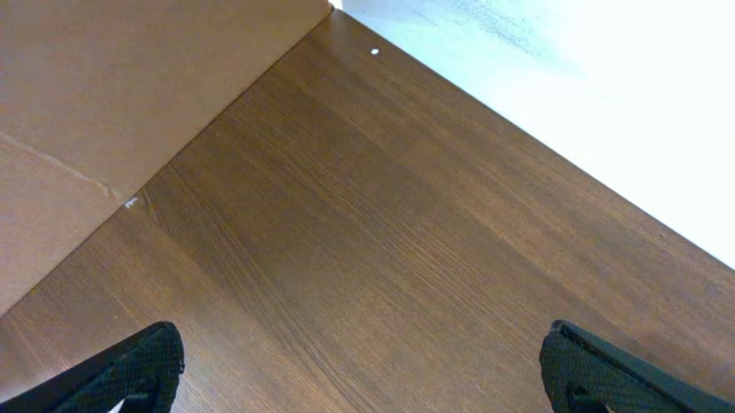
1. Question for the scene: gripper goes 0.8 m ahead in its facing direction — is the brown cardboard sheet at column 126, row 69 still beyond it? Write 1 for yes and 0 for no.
0
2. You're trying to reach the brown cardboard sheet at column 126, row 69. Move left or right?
Going by the photo, left.
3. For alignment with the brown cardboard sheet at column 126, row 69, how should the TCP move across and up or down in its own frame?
The gripper should go 0.259 m to the left and 0.031 m up.
